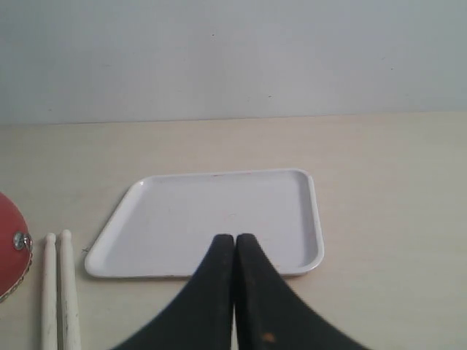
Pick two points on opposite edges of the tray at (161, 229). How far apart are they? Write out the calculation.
Actual size ≈ 26.2 cm
Edges: (106, 225), (319, 221)
Size in the image = √((319 − 106)² + (225 − 221)²) = 213 px
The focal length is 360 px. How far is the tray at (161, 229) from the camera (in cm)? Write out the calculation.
Depth = focal length × actual size / size in the image = 360 × 26.2 / 213 = 44.3 cm
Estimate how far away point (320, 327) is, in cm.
6.8
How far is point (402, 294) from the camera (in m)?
0.327
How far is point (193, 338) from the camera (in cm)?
6.3
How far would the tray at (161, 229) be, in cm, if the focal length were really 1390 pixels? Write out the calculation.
Depth = focal length × actual size / size in the image = 1390 × 26.2 / 213 = 171.0 cm
